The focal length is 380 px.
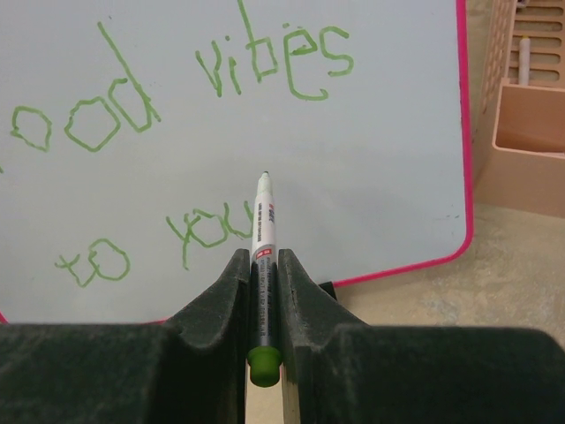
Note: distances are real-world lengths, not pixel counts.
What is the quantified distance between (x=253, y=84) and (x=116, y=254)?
0.176 meters

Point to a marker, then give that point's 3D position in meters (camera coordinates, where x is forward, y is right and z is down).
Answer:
[263, 225], at (0.166, -0.008, 0.006)

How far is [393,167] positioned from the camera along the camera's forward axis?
0.938 ft

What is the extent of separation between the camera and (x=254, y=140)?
0.273m

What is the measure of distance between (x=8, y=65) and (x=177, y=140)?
0.118m

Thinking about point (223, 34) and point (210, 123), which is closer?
point (223, 34)

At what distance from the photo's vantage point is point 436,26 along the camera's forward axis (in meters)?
0.245

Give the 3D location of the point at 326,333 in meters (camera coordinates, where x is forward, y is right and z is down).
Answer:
(0.073, 0.008, 0.023)

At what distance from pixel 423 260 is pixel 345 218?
0.080 m

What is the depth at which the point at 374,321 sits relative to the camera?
0.339m

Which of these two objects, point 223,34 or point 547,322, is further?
point 547,322

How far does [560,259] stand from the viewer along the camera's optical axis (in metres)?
0.335

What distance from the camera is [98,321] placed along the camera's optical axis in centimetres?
33.7

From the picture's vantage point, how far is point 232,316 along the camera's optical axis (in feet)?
0.272

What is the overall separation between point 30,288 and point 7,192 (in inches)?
3.52

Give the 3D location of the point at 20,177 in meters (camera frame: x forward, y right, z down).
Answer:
(0.278, -0.196, -0.025)

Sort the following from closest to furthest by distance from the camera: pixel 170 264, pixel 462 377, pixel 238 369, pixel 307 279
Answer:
pixel 462 377 < pixel 238 369 < pixel 307 279 < pixel 170 264

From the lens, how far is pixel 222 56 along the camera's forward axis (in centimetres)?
24.8
